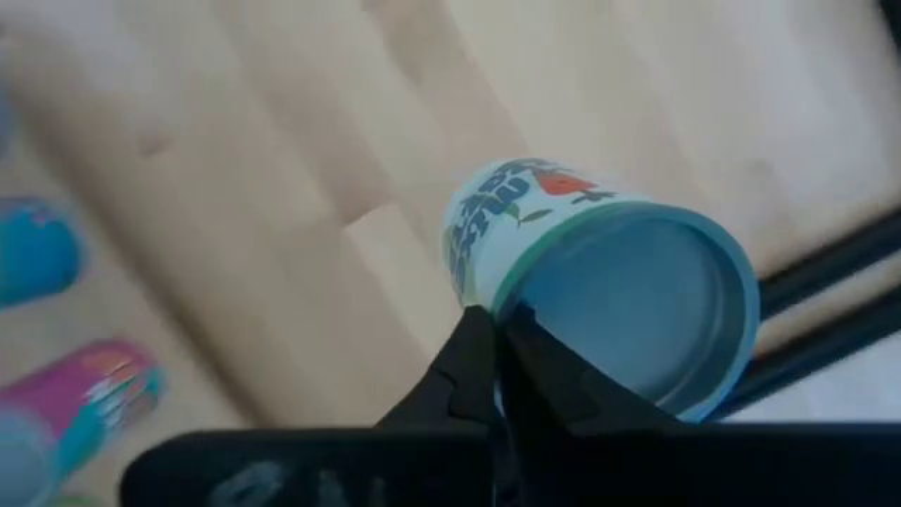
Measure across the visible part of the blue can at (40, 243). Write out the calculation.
Physical span ~ 6.1 cm
Edges: (40, 200), (40, 296)
Span in pixels = 296 - 200 = 96 px
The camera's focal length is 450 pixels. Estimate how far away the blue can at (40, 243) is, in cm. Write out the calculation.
Depth = focal length * physical span / span in pixels = 450 * 6.1 / 96 = 28.6 cm
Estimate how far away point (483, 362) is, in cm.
7.4
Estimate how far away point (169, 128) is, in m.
0.318
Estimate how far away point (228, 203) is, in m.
0.329
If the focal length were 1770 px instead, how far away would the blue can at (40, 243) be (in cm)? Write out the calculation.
Depth = focal length * physical span / span in pixels = 1770 * 6.1 / 96 = 112.5 cm
